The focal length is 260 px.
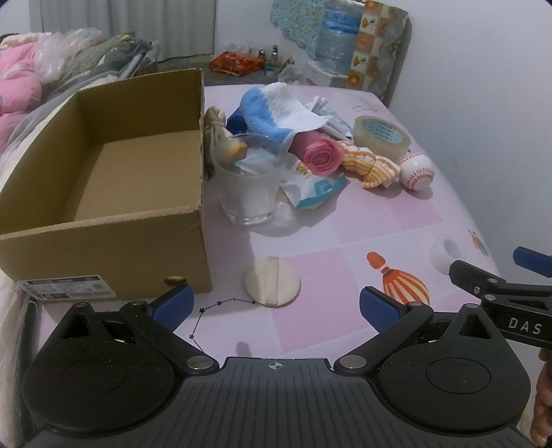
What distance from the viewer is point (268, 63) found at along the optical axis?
1.950 metres

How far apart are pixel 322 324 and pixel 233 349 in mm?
82

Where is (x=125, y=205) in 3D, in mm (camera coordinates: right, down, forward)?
(-187, -27, 279)

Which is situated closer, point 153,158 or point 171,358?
point 171,358

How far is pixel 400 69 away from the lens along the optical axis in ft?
2.957

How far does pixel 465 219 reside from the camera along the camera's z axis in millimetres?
339

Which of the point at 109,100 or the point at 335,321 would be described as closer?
the point at 335,321

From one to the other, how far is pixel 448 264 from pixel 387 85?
108.3 centimetres

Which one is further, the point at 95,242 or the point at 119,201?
the point at 119,201

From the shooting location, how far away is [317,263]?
0.262 metres

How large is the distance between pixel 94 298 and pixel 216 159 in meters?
0.182

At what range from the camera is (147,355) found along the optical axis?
5.8 centimetres

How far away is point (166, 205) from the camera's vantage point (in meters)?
0.286

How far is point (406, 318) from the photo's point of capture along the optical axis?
0.266 feet

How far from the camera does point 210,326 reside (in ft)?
0.682

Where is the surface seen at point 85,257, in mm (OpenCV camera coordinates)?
(-140, 22, 149)

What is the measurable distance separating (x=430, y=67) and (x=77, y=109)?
44.11 inches

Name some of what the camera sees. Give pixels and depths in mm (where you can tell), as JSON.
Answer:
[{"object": "orange-striped cloth", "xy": [371, 167], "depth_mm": 327}, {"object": "pink plastic roll", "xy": [316, 155], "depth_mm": 303}, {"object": "blue-white towel", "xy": [276, 110], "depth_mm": 305}, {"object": "white-teal pouch", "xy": [312, 188], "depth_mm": 290}, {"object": "glass tumbler", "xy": [247, 183]}]
